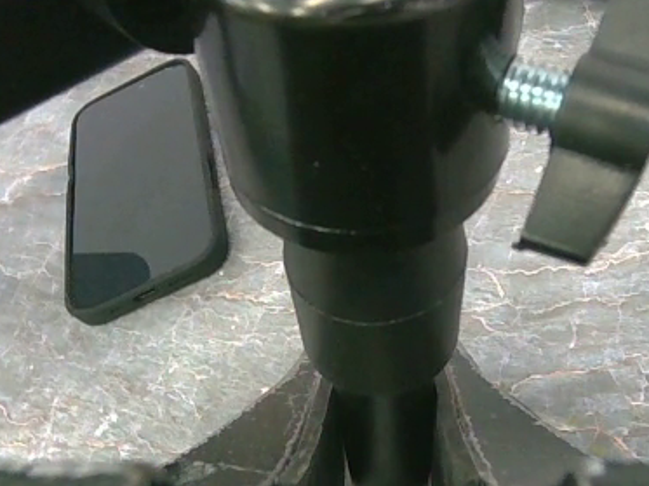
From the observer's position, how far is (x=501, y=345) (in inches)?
8.85

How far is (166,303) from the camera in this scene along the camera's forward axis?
29.6cm

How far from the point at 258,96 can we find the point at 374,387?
53mm

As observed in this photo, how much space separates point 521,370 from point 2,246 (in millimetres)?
272

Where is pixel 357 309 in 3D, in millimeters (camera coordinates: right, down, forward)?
(4, 8, 86)

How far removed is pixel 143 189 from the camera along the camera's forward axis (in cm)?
33.1

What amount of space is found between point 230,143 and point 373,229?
17mm

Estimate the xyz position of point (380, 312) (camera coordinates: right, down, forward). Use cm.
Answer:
(0.7, 0.9, 8.7)

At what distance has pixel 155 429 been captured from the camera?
26.0cm

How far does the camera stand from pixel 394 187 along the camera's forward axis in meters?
0.066

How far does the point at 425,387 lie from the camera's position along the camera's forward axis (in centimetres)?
10.5

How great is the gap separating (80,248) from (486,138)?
0.286m

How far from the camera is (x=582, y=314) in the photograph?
22.0 cm

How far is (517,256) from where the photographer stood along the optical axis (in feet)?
0.794

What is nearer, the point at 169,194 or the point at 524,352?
the point at 524,352

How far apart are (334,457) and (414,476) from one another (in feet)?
0.082

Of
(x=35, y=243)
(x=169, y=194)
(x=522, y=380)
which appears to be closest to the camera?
(x=522, y=380)

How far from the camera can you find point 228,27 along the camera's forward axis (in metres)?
0.057

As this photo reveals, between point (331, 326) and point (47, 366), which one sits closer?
point (331, 326)

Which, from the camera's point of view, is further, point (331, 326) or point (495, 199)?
point (495, 199)

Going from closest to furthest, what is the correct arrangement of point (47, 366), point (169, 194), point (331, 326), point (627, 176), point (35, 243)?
point (627, 176) → point (331, 326) → point (47, 366) → point (169, 194) → point (35, 243)

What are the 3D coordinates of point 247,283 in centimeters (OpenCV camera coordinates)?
(-3.1, 1.6, 28.5)
